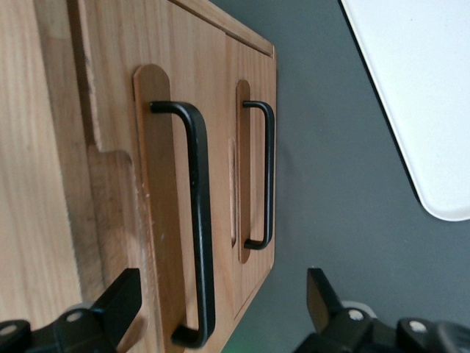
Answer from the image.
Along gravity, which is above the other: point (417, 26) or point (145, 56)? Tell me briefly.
Of point (417, 26) and point (145, 56), point (145, 56) is higher.
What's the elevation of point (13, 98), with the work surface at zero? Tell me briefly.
Point (13, 98) is 332 mm above the work surface.
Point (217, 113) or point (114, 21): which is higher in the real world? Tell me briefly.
Of point (217, 113) and point (114, 21), point (114, 21) is higher.
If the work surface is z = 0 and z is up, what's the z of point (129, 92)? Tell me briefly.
Measured up from the work surface, point (129, 92) is at 287 mm.
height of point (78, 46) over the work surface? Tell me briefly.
Relative to the work surface, the height of point (78, 46) is 313 mm.
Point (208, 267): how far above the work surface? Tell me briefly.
Measured up from the work surface, point (208, 267) is at 268 mm.
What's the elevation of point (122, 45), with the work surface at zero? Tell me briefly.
Measured up from the work surface, point (122, 45) is at 288 mm.
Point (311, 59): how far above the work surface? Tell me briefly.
Relative to the work surface, the height of point (311, 59) is 0 mm.
